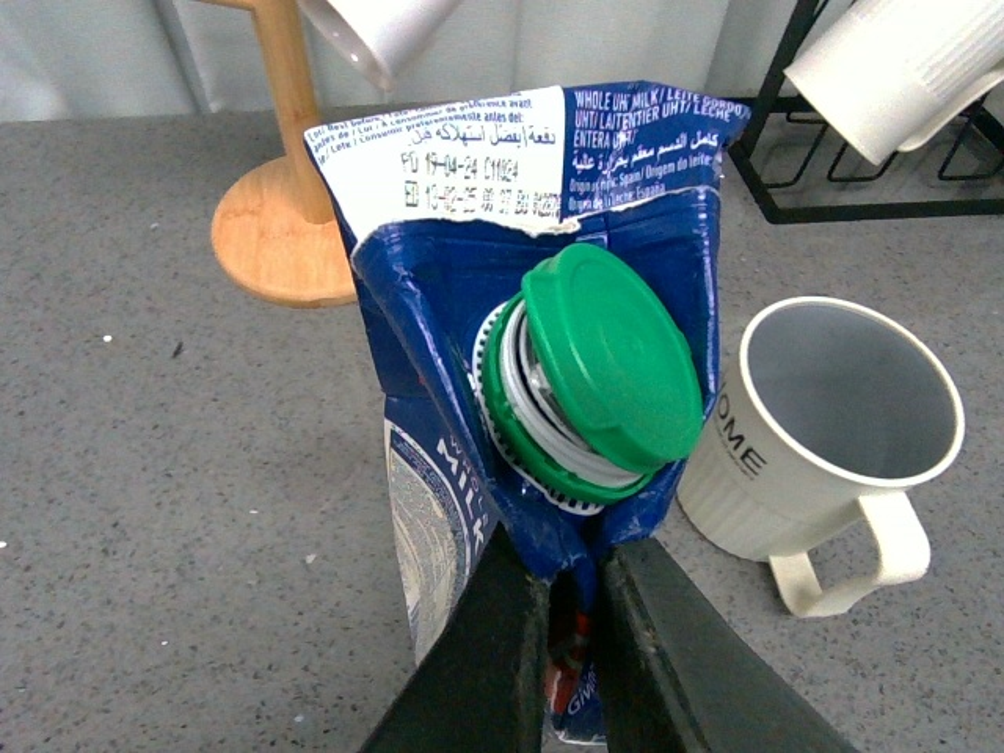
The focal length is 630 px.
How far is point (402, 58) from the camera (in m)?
0.304
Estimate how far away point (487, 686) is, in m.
0.060
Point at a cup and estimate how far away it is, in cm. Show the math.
Pixel: (835, 416)
Opposite edges: (778, 583), (890, 319)
Size in the image = √((890 − 778)² + (583 − 319)²) = 287 px
Physical size ≈ 11.8 cm
Depth = focal length × physical size / size in the image = 630 × 11.8 / 287 = 25.9 cm
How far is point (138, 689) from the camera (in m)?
0.238
